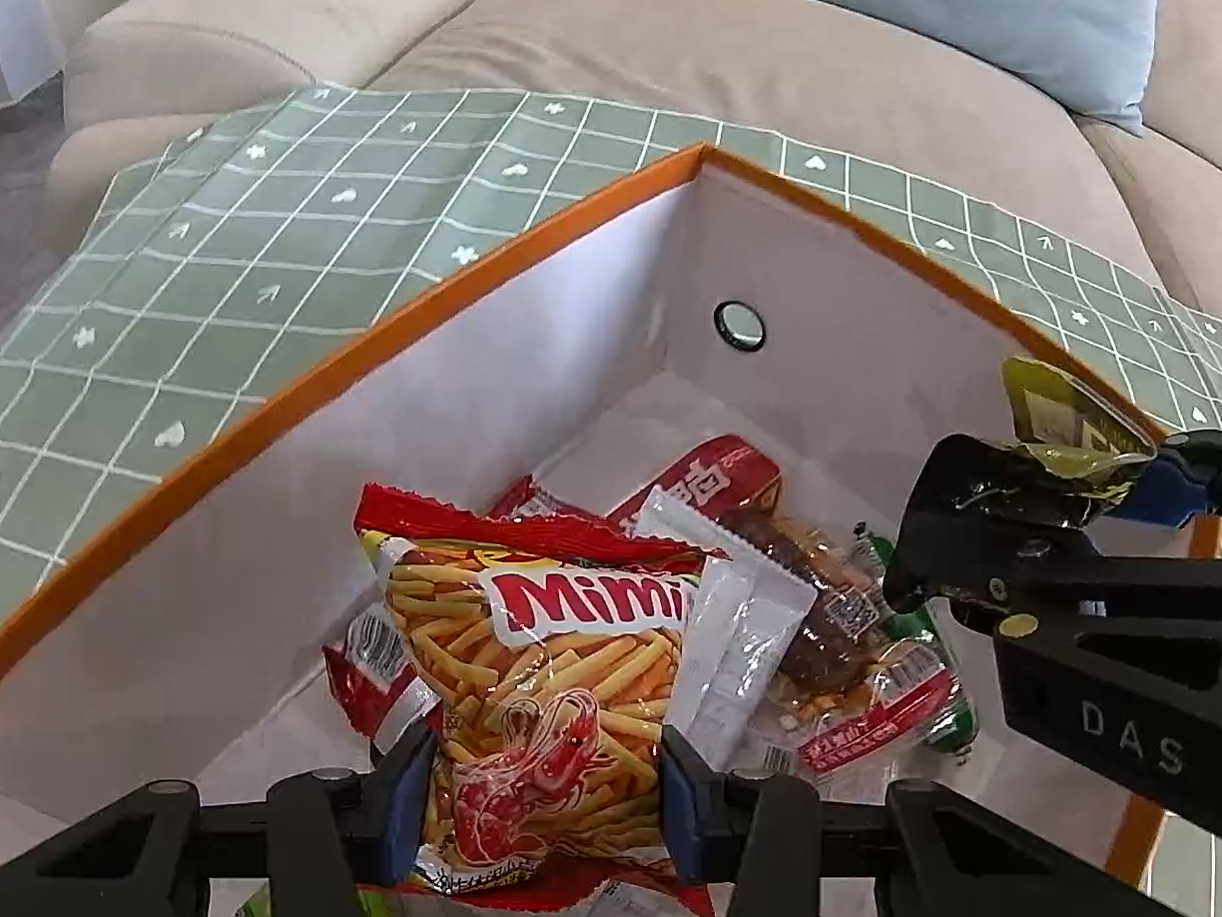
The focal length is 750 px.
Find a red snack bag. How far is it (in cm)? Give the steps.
Pixel: (543, 626)
Edge pixels: (488, 888), (530, 519)
Size in pixels = √((530 - 488)² + (888 - 519)²) = 371 px
Physical size ≈ 7.0 cm
Depth = focal length · physical size / size in pixels = 750 · 7.0 / 371 = 14.2 cm
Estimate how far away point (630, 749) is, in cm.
12.4
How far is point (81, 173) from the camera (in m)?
0.500
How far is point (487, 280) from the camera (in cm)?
18.7
